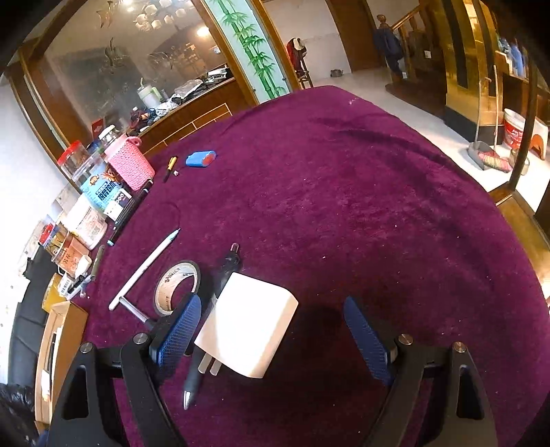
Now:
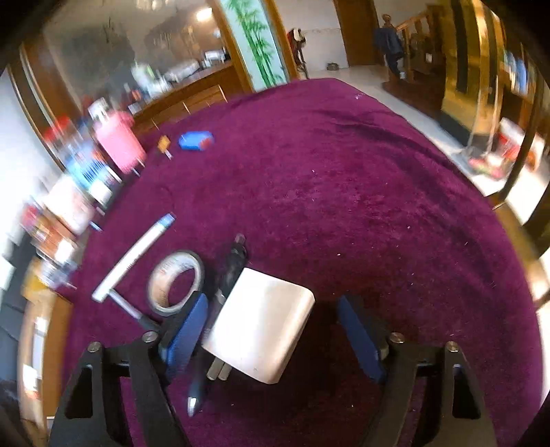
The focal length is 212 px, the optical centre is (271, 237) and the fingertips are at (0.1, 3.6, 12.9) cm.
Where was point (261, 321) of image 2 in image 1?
[248, 320]
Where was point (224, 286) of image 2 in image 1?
[218, 290]
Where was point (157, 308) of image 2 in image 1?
[162, 312]
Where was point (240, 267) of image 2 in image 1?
[231, 272]
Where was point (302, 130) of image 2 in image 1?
[298, 140]
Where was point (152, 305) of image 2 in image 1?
[158, 310]
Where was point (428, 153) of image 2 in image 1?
[419, 151]
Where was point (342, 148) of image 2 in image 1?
[335, 154]
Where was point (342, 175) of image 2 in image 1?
[333, 180]
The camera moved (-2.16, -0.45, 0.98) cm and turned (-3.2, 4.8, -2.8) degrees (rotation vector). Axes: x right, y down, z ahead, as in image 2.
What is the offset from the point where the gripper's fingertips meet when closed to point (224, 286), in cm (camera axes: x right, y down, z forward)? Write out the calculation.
Match in image 1: (218, 290)
Lens distortion: small
Corrected for the turn = (218, 290) rotated by (3.2, -4.8, 2.8) degrees = (197, 276)
Disparity in x = 197 - 224 = -27 px
Pixels from centre = 197 - 271 = -74 px
Depth = (focal length * move right - pixels from centre * move ahead) / disparity = (212 * (-2.16) - (-74) * 0.98) / (-27) = (-457.92 - (-72.52)) / (-27) = -385.4 / (-27) = 14.3 cm
Right of the camera ≈ -3.3 cm
Down from the camera ≈ 3.5 cm
From the fingertips = (right, down, depth) - fingertips = (-3.3, 3.5, 14.3) - (0.1, 3.6, 12.9) = (-3.4, -0.1, 1.4) cm
Between the fingers? maybe
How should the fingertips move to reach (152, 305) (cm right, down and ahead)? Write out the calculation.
Match in image 1: (158, 310)
Lens distortion: too large to triangulate
Estimated depth ≈ 14.1 cm
Right of the camera ≈ -9.4 cm
Down from the camera ≈ 5.4 cm
From the fingertips = (right, down, depth) - fingertips = (-9.4, 5.4, 14.1) - (0.1, 3.6, 12.9) = (-9.5, 1.8, 1.2) cm
Between the fingers? no
